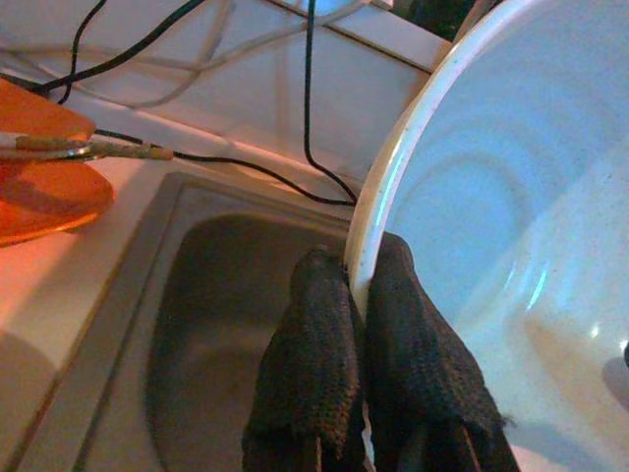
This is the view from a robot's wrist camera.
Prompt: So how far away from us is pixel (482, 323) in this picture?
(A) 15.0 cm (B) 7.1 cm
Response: A

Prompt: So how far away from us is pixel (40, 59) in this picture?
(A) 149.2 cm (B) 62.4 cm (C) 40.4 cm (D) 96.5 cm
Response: C

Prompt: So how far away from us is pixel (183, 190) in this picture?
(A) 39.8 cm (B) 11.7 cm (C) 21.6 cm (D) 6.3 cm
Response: A

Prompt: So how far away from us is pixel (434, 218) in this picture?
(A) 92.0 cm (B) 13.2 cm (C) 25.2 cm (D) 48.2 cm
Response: B

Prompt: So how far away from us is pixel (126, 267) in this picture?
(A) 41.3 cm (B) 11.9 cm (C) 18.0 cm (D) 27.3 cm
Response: D

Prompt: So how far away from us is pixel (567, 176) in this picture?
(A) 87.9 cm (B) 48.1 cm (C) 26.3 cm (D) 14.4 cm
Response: D

